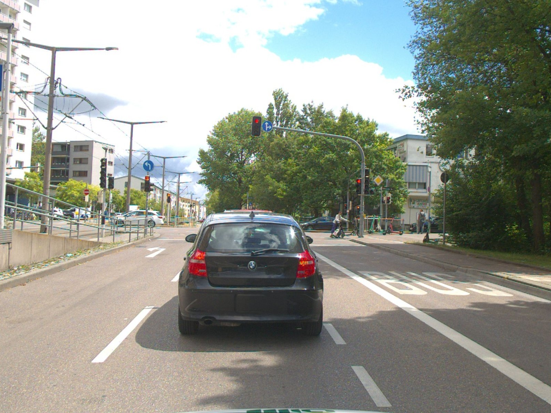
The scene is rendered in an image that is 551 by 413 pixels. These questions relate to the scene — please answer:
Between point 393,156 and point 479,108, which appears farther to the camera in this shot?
point 393,156

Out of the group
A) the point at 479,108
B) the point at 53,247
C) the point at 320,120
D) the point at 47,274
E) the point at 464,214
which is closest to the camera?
the point at 47,274

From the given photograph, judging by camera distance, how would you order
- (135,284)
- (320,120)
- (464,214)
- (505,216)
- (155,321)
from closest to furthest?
(155,321), (135,284), (505,216), (464,214), (320,120)

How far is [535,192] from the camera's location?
21060 millimetres

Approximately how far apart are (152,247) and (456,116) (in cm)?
1180

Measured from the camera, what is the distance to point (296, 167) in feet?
218

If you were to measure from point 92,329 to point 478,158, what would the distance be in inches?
690

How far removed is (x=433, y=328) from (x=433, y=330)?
2.7 inches

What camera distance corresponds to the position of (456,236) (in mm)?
23517

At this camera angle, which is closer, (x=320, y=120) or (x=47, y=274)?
(x=47, y=274)

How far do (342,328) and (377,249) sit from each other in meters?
15.1

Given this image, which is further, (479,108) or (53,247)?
(479,108)

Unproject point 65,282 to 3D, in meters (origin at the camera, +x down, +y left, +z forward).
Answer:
(1.44, 4.17, 10.98)

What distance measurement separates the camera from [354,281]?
38.9 ft

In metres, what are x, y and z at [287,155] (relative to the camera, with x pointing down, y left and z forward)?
(-6.43, -1.61, 72.95)

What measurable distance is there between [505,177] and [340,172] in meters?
32.4

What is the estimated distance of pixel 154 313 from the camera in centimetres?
781

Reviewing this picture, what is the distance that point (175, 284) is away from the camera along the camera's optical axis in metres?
10.8

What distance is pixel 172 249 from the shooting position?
20447 mm

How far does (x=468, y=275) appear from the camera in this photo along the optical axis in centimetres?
1373

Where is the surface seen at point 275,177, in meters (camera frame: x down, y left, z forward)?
(-3.63, 0.02, 72.09)

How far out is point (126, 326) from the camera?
7.00 metres

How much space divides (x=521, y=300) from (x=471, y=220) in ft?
44.6
